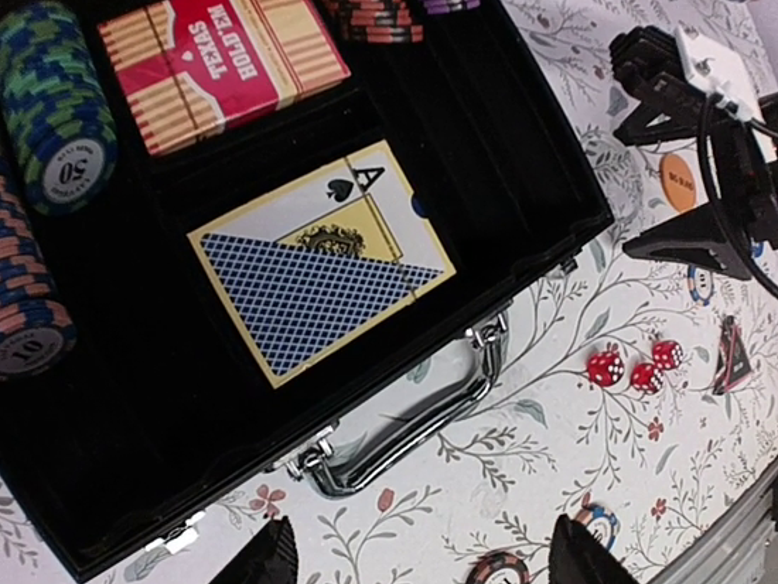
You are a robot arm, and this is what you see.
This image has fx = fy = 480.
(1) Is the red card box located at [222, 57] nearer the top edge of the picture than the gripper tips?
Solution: Yes.
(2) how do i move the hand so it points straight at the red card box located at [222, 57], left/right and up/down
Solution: I'd say 8.0 centimeters to the left and 10.4 centimeters up.
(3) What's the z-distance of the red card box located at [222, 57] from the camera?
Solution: It's 16.3 centimeters away.
